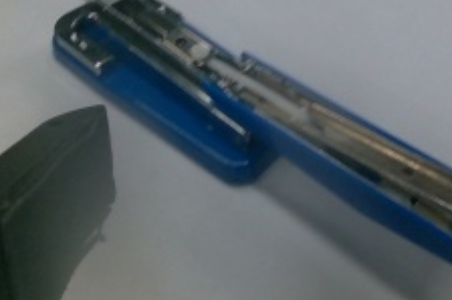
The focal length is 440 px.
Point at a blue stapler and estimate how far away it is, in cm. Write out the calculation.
Pixel: (233, 111)
Edge pixels: (242, 181), (300, 82)
Size in pixels = √((300 - 242)² + (181 - 82)²) = 115 px
Actual size ≈ 4.5 cm
Distance = focal length × actual size / size in pixels = 440 × 4.5 / 115 = 17.2 cm
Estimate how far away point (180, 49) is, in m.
0.18
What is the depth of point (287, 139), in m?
0.15
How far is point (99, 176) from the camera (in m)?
0.08
